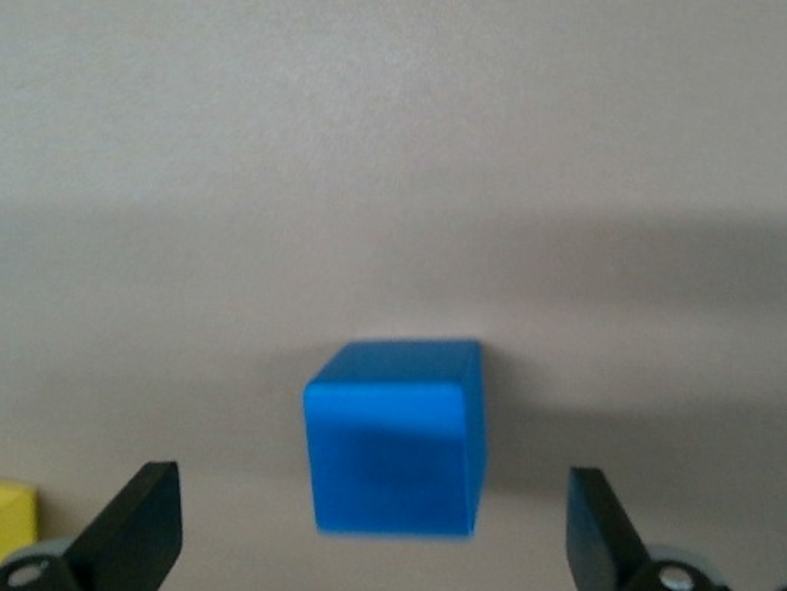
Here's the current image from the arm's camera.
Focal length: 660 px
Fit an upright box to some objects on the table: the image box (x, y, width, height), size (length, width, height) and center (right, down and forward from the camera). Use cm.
- blue cube: [303, 341, 182, 195]; [5.1, 5.0, 5.0]; [0.5, 4.3, 22.5] cm

